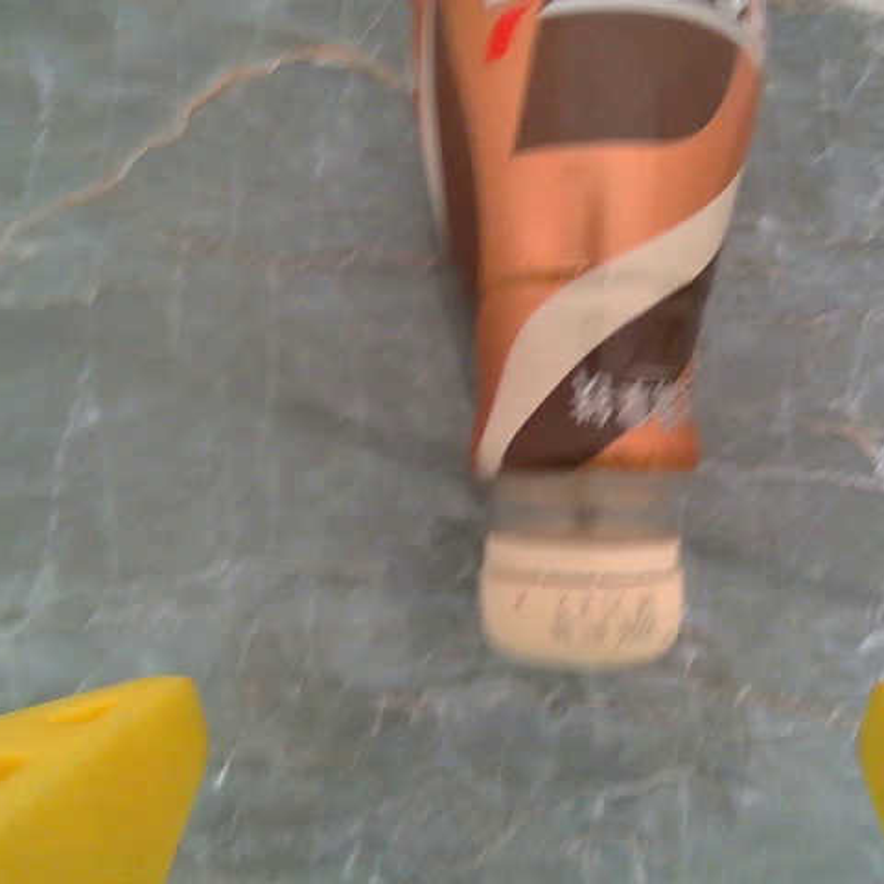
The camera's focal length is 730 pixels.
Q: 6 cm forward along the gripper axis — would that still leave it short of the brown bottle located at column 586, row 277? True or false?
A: false
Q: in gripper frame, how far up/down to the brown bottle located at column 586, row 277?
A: 4.9 cm up
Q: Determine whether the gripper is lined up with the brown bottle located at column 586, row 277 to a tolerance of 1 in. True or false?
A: false
